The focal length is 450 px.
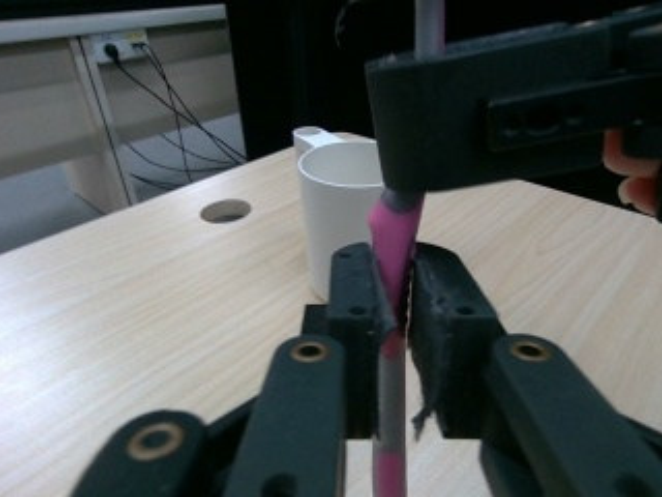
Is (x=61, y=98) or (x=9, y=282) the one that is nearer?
(x=9, y=282)

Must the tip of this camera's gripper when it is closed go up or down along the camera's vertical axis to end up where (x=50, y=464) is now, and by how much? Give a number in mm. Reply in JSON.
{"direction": "down", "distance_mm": 99}

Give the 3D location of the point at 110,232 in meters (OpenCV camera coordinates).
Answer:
(-0.202, -0.014, 0.423)

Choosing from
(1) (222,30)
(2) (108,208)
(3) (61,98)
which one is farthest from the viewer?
(2) (108,208)

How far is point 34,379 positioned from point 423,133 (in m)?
0.290

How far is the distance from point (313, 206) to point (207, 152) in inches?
83.41

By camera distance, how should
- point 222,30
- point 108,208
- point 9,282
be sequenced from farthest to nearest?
point 108,208 > point 222,30 > point 9,282

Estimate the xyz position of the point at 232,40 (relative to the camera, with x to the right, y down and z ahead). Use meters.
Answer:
(-0.285, -0.607, 1.324)

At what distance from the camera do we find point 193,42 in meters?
1.601

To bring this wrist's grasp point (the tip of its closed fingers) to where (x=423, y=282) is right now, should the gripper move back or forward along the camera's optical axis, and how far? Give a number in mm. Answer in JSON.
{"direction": "back", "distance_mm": 30}

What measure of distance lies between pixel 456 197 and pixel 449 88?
38.8 centimetres

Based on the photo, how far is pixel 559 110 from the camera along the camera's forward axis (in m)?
0.078

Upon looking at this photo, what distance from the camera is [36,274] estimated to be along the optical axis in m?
0.370

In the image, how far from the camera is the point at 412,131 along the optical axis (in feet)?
0.272

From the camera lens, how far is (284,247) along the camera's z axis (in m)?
0.387

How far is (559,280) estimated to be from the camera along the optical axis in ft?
1.086

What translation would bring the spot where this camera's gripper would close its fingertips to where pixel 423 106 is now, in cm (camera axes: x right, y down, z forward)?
(0.1, -3.3, -3.2)

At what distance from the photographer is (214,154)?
7.458 ft

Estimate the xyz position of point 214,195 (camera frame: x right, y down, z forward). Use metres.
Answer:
(-0.122, -0.055, 0.479)

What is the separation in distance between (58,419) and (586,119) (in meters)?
0.284

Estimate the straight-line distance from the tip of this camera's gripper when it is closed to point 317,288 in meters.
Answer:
0.212

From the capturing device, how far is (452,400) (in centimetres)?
7.1

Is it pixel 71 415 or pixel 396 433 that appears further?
pixel 71 415

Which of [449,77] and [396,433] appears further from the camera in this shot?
[396,433]

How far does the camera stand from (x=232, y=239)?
0.404 metres

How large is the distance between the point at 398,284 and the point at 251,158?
5.088 feet

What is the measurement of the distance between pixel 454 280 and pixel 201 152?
2315 mm
